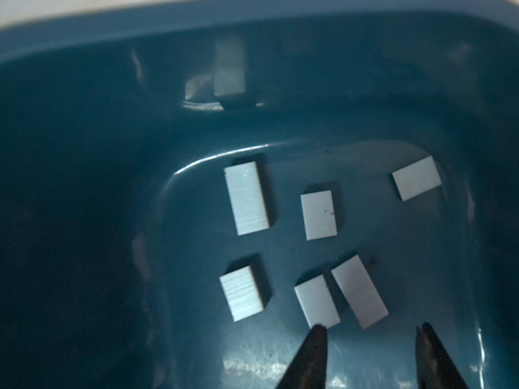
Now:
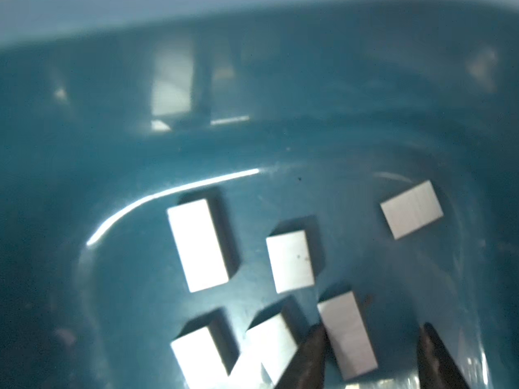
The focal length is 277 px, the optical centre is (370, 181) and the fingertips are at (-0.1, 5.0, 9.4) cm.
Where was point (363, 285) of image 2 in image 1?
[375, 241]
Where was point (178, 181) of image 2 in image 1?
[233, 147]
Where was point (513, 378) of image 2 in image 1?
[497, 324]
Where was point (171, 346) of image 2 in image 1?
[219, 281]
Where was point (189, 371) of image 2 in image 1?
[233, 301]
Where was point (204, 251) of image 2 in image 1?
[250, 205]
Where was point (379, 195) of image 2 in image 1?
[390, 165]
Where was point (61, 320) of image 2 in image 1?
[137, 255]
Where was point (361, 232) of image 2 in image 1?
[375, 195]
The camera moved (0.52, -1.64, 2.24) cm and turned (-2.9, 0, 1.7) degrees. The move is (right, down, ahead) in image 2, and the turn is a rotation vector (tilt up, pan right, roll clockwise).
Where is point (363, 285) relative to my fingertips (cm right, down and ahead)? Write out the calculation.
Match in image 1: (375, 241)
Lens distortion: small
With the camera's turn undone = (375, 241) rotated by (2.9, 0, -1.7) degrees = (377, 226)
Disparity in y = 226 - 285 = -59 px
Pixels from centre = 226 - 181 = 45 px
Depth = (focal length * move down - pixels from centre * move ahead) / disparity = (277 * (-1.64) - 45 * 2.24) / (-59) = (-454.28 - 100.8) / (-59) = -555.08 / (-59) = 9.4 cm
Right of the camera: about -0.3 cm
Down from the camera: about 3.3 cm
From the fingertips = (right, down, depth) - fingertips = (-0.3, 3.3, 9.4) - (-0.1, 5.0, 9.4) = (-0.2, -1.7, 0.0) cm
Between the fingers? maybe
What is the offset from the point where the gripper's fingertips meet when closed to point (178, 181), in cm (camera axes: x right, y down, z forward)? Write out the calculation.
Match in image 1: (233, 147)
Lens distortion: small
With the camera's turn undone = (233, 147) rotated by (2.9, 0, -1.7) degrees = (231, 137)
Disparity in x = 231 - 178 = 53 px
Pixels from centre = 231 - 370 = -139 px
Depth = (focal length * move right - pixels from centre * move ahead) / disparity = (277 * 0.52 - (-139) * 2.24) / 53 = (144.04 - (-311.36)) / 53 = 455.4 / 53 = 8.6 cm
Right of the camera = (x - centre x) * depth / focal length = (178 - 370) * 8.6 / 277 = -6.0 cm
Down from the camera = (y - centre y) * depth / focal length = (181 - 181) * 8.6 / 277 = 0.0 cm
From the fingertips = (right, down, depth) - fingertips = (-6.0, 0.0, 8.6) - (-0.1, 5.0, 9.4) = (-5.9, -5.0, -0.8) cm
Between the fingers? no
